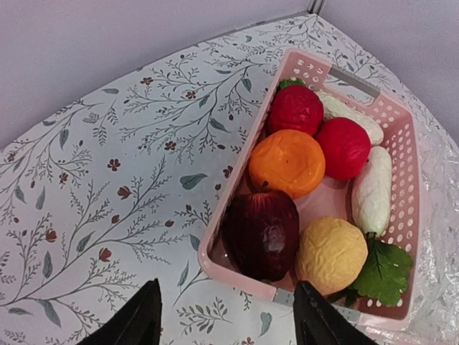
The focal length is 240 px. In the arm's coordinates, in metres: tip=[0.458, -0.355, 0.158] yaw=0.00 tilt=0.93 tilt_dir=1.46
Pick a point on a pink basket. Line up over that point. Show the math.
Pink basket: at (298, 64)
Where the gripper would land: (206, 288)
Offset right in the image ~ 0.110 m
Offset up in the image ~ 0.268 m
Image right, in the arm's axes = (cos(yaw), sin(yaw)) = (cos(0.00), sin(0.00)) = (1.000, 0.000)
Image up, in the arm's axes = (-sin(yaw), cos(yaw)) = (0.000, 1.000)
Move = offset right * image right + offset up * image up = 0.110 * (1.000, 0.000) + 0.268 * (0.000, 1.000) = (0.110, 0.268) m
Target = tip + move = (0.458, -0.355) + (0.110, 0.268) = (0.568, -0.087) m
Distance to move = sqrt(0.110**2 + 0.268**2) = 0.290 m
Lined up to begin with (within 0.02 m)? 0.290 >= 0.02, so no
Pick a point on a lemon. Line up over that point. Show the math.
Lemon: at (332, 254)
Where the gripper would land: (206, 288)
Offset right in the image ~ 0.103 m
Offset up in the image ~ 0.024 m
Image right, in the arm's axes = (cos(yaw), sin(yaw)) = (cos(0.00), sin(0.00)) = (1.000, 0.000)
Image up, in the arm's axes = (-sin(yaw), cos(yaw)) = (0.000, 1.000)
Move = offset right * image right + offset up * image up = 0.103 * (1.000, 0.000) + 0.024 * (0.000, 1.000) = (0.103, 0.024) m
Target = tip + move = (0.458, -0.355) + (0.103, 0.024) = (0.561, -0.331) m
Distance to move = sqrt(0.103**2 + 0.024**2) = 0.106 m
Lined up to begin with (within 0.02 m)? 0.106 >= 0.02, so no
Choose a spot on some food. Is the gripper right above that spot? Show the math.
Food: at (260, 228)
Where the gripper would land: (206, 288)
Offset right in the image ~ 0.040 m
Offset up in the image ~ 0.050 m
Image right, in the arm's axes = (cos(yaw), sin(yaw)) = (cos(0.00), sin(0.00)) = (1.000, 0.000)
Image up, in the arm's axes = (-sin(yaw), cos(yaw)) = (0.000, 1.000)
Move = offset right * image right + offset up * image up = 0.040 * (1.000, 0.000) + 0.050 * (0.000, 1.000) = (0.040, 0.050) m
Target = tip + move = (0.458, -0.355) + (0.040, 0.050) = (0.498, -0.305) m
Distance to move = sqrt(0.040**2 + 0.050**2) = 0.064 m
Lined up (within 0.02 m)? 0.064 >= 0.02, so no
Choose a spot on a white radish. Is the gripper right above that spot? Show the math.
White radish: at (370, 198)
Where the gripper would land: (206, 288)
Offset right in the image ~ 0.179 m
Offset up in the image ~ 0.086 m
Image right, in the arm's axes = (cos(yaw), sin(yaw)) = (cos(0.00), sin(0.00)) = (1.000, 0.000)
Image up, in the arm's axes = (-sin(yaw), cos(yaw)) = (0.000, 1.000)
Move = offset right * image right + offset up * image up = 0.179 * (1.000, 0.000) + 0.086 * (0.000, 1.000) = (0.179, 0.086) m
Target = tip + move = (0.458, -0.355) + (0.179, 0.086) = (0.637, -0.269) m
Distance to move = sqrt(0.179**2 + 0.086**2) = 0.199 m
Lined up (within 0.02 m)? 0.199 >= 0.02, so no
